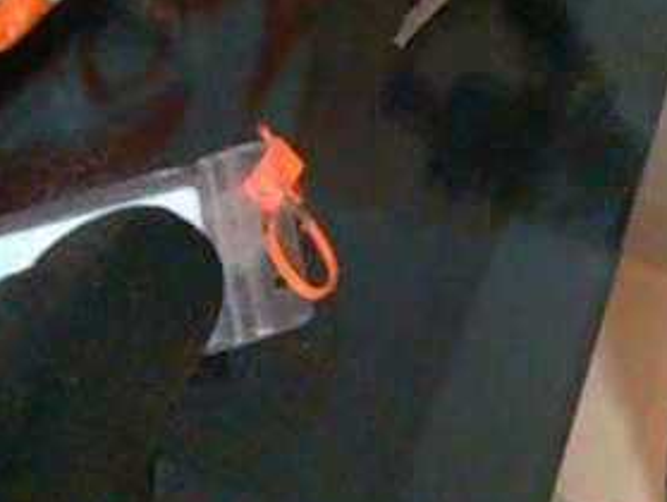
the spot at 536,149 or the spot at 359,445 nearer to camera
(A) the spot at 536,149 (B) the spot at 359,445
=> B
Which is at a greater distance from the camera, the spot at 13,381 or the spot at 493,8?
(A) the spot at 13,381 (B) the spot at 493,8
=> B
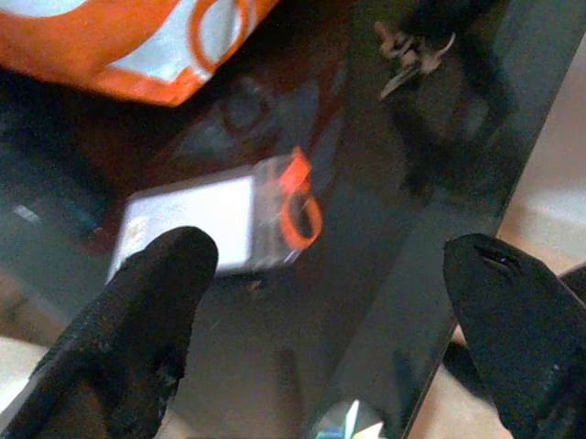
the spot at 526,111 or the keys at 411,54 nearer to camera
(A) the keys at 411,54 (B) the spot at 526,111
=> B
Which is at a greater distance from the camera, the spot at 421,375 or the spot at 406,34?
(A) the spot at 421,375 (B) the spot at 406,34
=> B
